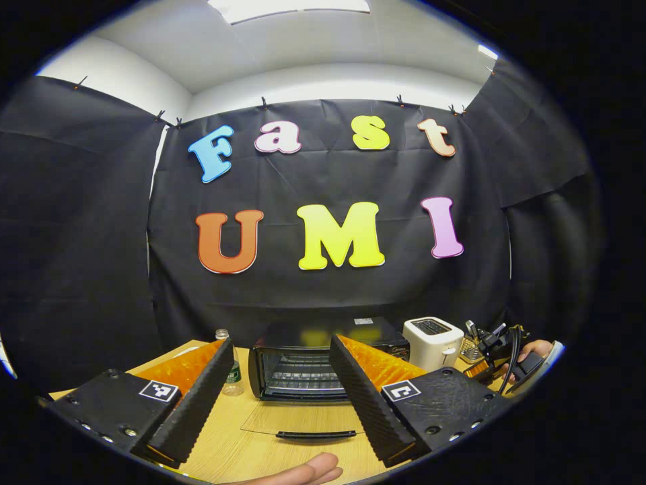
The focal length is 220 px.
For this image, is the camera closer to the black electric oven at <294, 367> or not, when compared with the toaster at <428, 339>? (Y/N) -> N
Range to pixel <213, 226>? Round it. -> about 82 centimeters
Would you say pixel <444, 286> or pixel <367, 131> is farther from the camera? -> pixel <367, 131>
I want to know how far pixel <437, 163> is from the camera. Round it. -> about 91 centimeters
